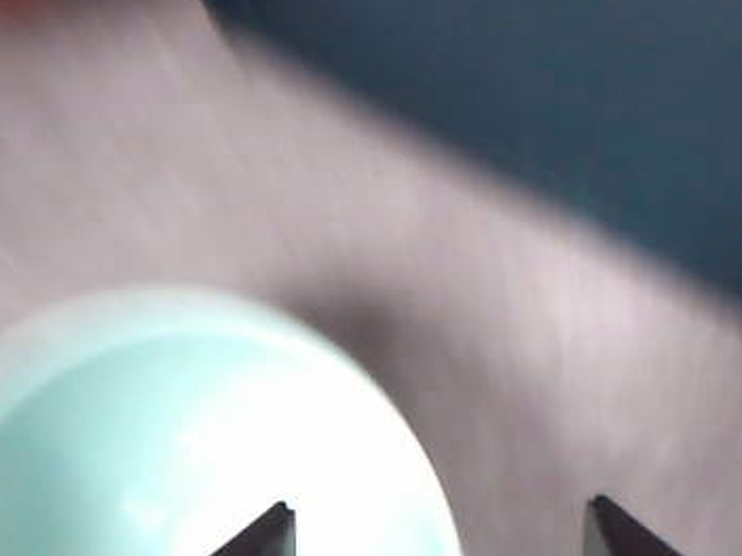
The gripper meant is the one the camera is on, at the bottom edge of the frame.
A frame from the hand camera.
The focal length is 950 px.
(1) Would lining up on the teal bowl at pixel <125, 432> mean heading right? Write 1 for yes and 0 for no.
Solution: 0
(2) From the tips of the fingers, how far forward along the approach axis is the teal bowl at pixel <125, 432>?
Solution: approx. 8.9 cm
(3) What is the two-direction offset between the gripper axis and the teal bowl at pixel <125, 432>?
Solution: left: 7.2 cm, then down: 3.4 cm
